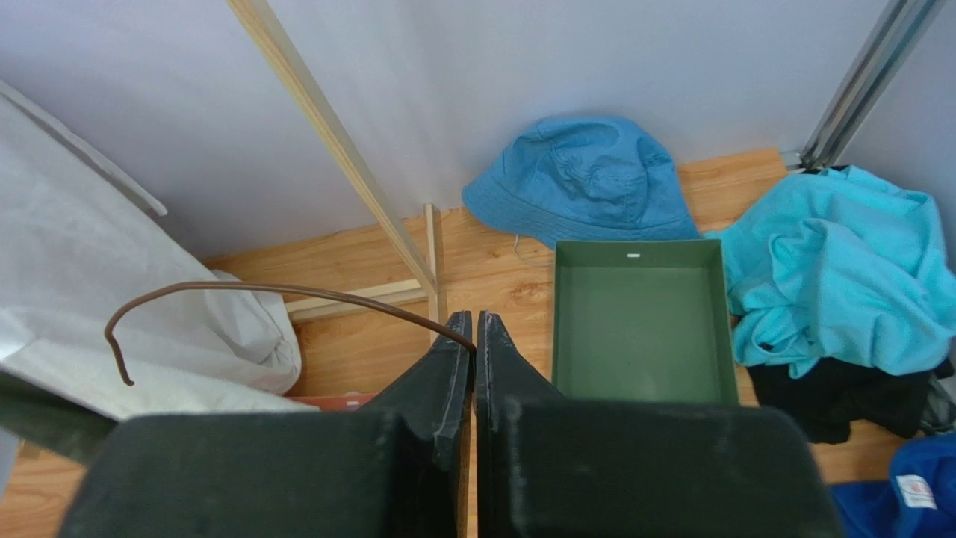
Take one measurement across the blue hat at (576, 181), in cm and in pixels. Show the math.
Real size ≈ 25.2 cm
Endpoints: (463, 189), (676, 174)
Size in the image = √((676 − 463)² + (189 − 174)²) = 214 px
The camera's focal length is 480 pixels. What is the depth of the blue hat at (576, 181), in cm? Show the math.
Depth = focal length × real size / size in the image = 480 × 25.2 / 214 = 56.5 cm
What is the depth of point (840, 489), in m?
0.451
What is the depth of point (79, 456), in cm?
33.4
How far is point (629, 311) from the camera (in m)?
0.581
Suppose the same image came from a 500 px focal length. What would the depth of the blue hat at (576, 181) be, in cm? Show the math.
Depth = focal length × real size / size in the image = 500 × 25.2 / 214 = 58.9 cm
